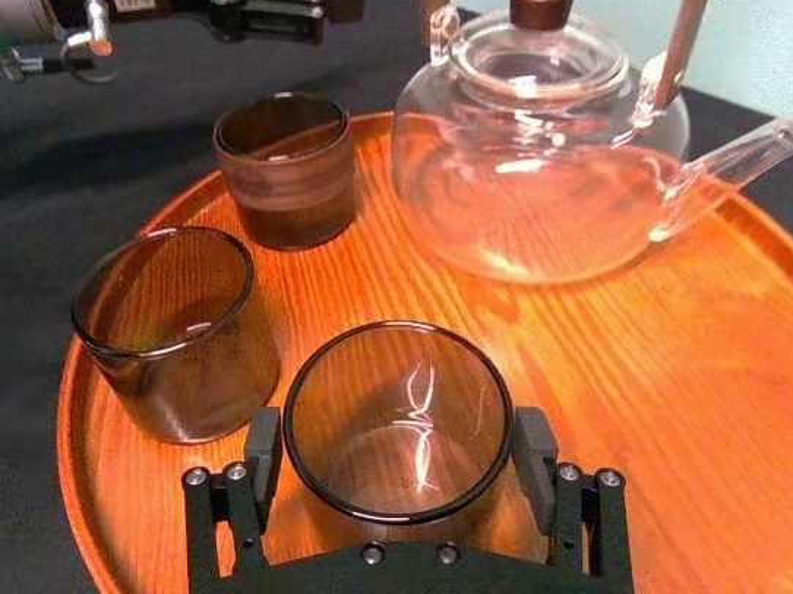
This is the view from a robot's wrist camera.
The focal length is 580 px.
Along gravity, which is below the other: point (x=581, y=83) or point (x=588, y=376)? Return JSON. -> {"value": "point (x=588, y=376)"}
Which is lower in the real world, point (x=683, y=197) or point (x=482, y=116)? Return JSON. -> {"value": "point (x=683, y=197)"}
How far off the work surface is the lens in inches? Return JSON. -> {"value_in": 8.1}
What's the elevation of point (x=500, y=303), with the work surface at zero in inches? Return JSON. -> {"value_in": 0.0}
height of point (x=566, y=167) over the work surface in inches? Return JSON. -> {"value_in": 2.7}
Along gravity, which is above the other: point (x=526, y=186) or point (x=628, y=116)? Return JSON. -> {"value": "point (x=628, y=116)"}
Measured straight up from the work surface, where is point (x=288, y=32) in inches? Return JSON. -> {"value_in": 4.0}
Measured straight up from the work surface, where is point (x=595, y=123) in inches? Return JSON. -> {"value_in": 3.2}
